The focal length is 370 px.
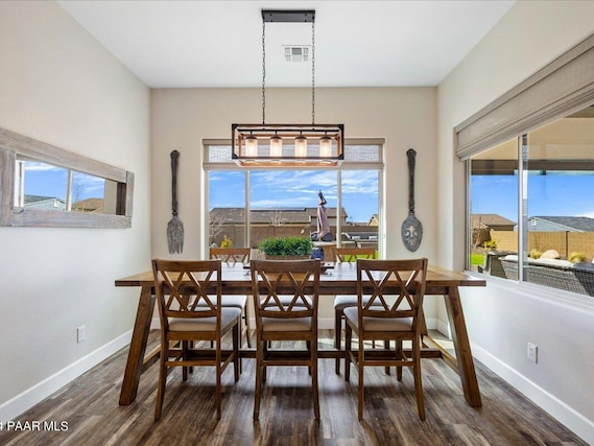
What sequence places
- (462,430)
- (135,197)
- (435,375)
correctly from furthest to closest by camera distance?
(135,197)
(435,375)
(462,430)

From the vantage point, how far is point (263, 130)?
300cm

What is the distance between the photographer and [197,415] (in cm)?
238

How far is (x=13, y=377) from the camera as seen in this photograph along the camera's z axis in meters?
2.36

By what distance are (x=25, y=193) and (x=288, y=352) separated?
210 cm

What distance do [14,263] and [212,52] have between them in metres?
2.43

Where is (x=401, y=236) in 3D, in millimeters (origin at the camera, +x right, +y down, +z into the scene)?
(1246, 161, 4436)

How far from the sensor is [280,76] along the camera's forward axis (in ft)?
13.5

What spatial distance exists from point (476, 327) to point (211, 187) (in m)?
3.30

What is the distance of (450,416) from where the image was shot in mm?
2355

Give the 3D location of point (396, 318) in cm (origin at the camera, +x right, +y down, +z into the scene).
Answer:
(65, 62, 243)

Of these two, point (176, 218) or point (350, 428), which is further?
point (176, 218)

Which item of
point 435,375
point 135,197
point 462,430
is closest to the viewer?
point 462,430

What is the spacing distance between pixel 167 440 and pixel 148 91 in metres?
3.77

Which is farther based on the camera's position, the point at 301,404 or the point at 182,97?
the point at 182,97

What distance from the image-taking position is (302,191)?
4617 mm

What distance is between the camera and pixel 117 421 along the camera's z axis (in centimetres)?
230

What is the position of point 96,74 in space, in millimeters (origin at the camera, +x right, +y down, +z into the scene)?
(-1798, -1331, 3349)

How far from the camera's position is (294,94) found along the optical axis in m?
4.42

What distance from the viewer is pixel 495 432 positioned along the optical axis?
2.16 metres

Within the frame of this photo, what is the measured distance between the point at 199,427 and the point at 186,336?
0.54 meters

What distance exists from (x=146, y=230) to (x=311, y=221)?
195 centimetres

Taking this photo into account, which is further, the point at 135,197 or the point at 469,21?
the point at 135,197
